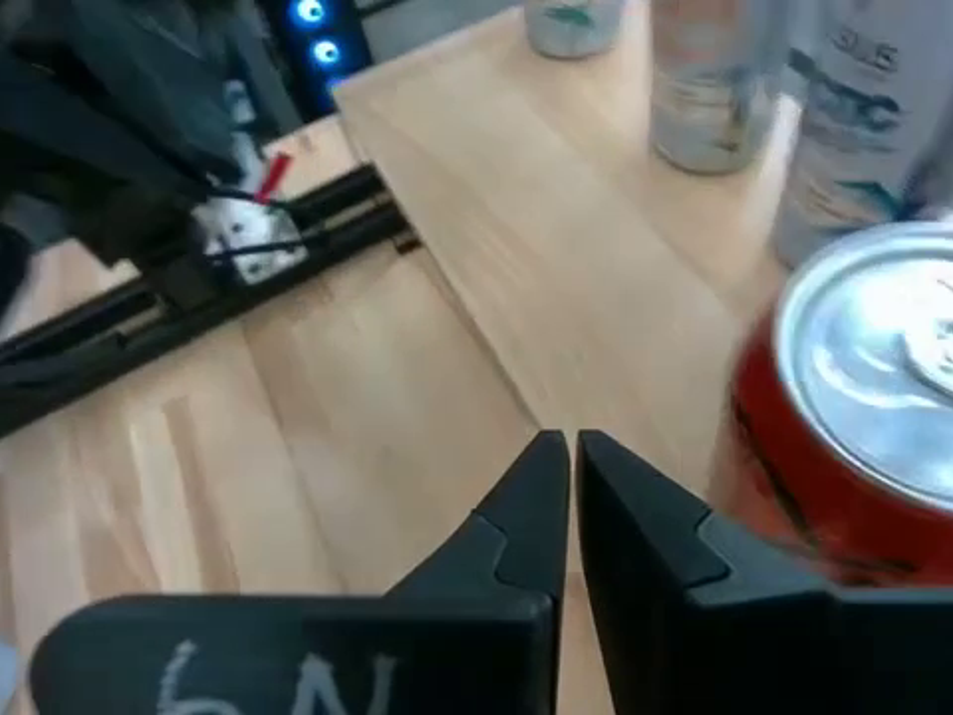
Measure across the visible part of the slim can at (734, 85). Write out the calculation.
Real size: about 5.1 cm
Edge pixels: (654, 84), (779, 87)
Size in pixels = sqrt((779 - 654)^2 + (87 - 84)^2) = 125 px
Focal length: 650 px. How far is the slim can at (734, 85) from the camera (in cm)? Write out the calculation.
Distance from the camera = focal length * real size / size in pixels = 650 * 5.1 / 125 = 26.5 cm
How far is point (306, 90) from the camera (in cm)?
183.4
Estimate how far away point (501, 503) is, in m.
0.077
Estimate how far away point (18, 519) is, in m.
0.424
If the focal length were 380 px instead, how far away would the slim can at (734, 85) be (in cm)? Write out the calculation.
Distance from the camera = focal length * real size / size in pixels = 380 * 5.1 / 125 = 15.5 cm
